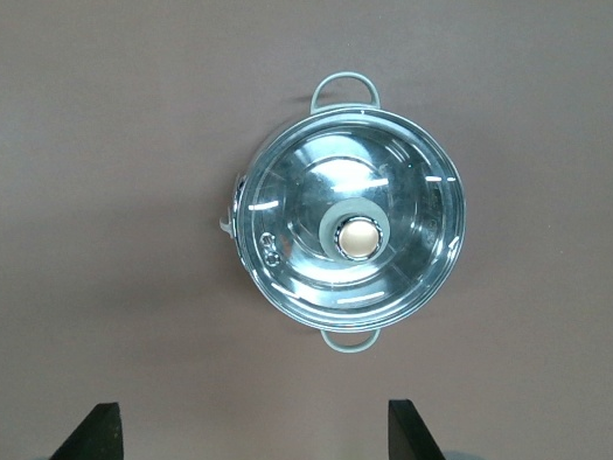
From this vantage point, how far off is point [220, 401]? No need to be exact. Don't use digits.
sixty-five centimetres

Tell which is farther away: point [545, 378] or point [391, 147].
point [545, 378]

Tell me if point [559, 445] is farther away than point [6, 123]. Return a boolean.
true

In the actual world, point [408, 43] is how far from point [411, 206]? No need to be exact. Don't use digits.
twenty centimetres

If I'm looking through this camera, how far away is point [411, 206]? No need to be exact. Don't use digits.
fifty-four centimetres

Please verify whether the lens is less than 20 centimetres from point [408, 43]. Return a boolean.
false

